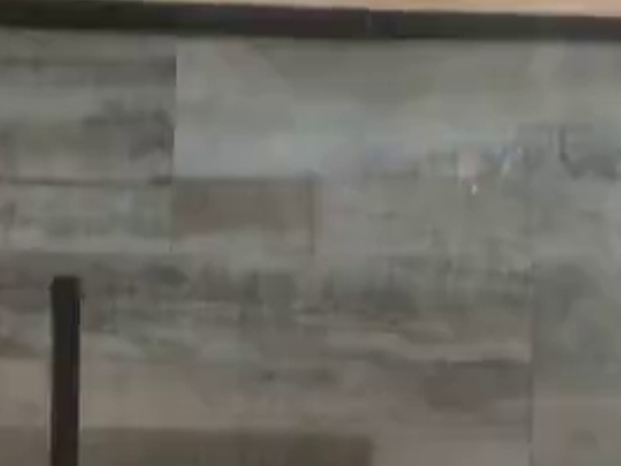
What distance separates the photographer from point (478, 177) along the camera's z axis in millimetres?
962

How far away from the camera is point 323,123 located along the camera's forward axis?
98.0cm

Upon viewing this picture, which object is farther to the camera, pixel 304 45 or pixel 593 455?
pixel 304 45

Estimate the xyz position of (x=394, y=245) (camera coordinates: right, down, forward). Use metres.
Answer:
(0.056, 0.008, 0.960)

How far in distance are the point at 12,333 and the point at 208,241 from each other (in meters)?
0.145

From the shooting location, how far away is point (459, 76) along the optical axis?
0.976 metres

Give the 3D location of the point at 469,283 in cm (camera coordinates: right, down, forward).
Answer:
(10.7, 3.4, 95.0)

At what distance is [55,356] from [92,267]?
6.5 centimetres

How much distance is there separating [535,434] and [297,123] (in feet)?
0.873

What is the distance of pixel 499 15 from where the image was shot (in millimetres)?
918

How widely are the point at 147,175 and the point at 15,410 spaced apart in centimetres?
18.2

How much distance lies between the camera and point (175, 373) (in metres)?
0.963

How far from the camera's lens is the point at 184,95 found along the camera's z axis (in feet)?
3.259

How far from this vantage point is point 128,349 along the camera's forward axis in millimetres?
969

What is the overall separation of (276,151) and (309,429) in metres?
0.191

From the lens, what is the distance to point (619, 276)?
940 mm

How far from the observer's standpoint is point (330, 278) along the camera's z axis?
961mm

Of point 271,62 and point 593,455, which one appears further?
point 271,62

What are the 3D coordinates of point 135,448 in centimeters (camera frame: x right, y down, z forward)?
(-11.8, 14.5, 95.8)

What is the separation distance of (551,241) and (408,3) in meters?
0.184
